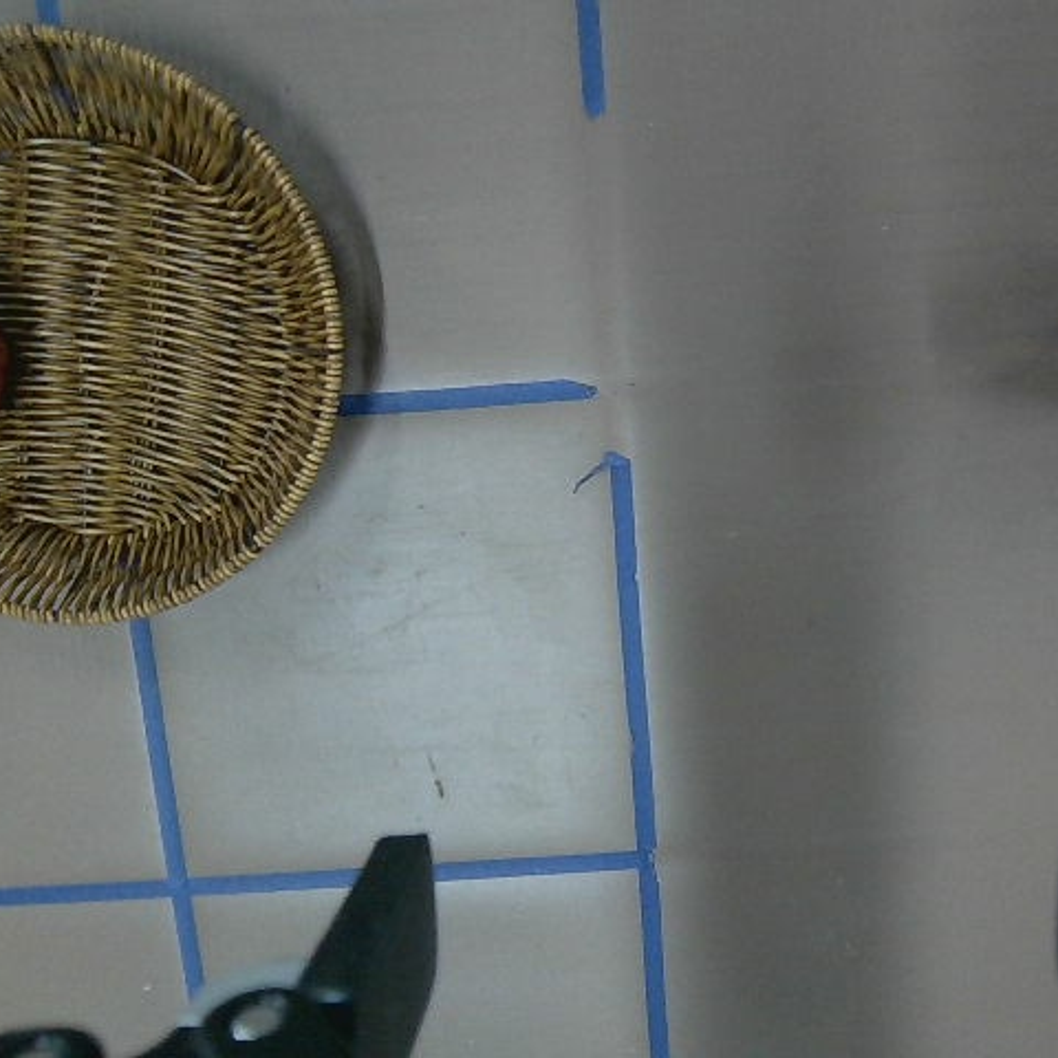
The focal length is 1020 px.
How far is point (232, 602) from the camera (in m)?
0.490
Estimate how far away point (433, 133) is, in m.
0.457
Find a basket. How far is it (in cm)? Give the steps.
Pixel: (137, 241)
Endpoints: (135, 51), (135, 616)
Span in pixels = 616 − 51 = 565 px
Physical span ≈ 23.6 cm
Distance = focal length × physical span ÷ span in pixels = 1020 × 23.6 ÷ 565 = 42.6 cm
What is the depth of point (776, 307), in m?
0.469
